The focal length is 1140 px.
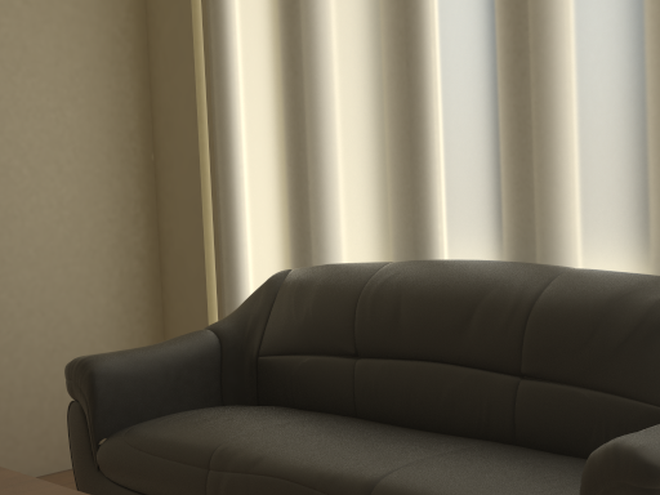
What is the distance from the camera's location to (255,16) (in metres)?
4.62

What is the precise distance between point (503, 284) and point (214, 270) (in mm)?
1997

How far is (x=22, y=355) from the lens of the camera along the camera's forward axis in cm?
485

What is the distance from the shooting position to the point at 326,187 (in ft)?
14.4

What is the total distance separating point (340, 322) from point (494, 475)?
1.10 metres

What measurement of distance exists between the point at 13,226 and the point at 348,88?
1.56 meters

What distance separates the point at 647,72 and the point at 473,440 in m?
1.19

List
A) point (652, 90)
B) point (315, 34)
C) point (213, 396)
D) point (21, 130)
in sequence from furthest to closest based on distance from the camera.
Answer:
point (21, 130) > point (315, 34) > point (213, 396) > point (652, 90)

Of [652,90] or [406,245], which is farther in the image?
[406,245]

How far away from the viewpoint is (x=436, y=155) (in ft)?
13.0

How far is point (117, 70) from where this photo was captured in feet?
16.8

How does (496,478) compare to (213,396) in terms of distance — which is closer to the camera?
(496,478)

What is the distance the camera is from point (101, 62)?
16.6 ft

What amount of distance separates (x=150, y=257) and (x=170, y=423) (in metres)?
1.71

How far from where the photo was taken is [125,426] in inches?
151

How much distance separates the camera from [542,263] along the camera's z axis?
3.65 m

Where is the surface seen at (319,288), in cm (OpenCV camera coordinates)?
(-4, 14, 391)

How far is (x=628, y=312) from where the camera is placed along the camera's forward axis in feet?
9.86

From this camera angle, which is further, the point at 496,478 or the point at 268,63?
the point at 268,63

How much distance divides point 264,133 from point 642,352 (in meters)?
2.14

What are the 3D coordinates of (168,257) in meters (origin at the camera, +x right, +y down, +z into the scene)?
(-0.73, 0.04, 5.24)

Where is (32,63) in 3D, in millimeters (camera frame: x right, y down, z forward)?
(-1232, -764, 4858)

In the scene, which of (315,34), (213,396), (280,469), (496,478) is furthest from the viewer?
(315,34)
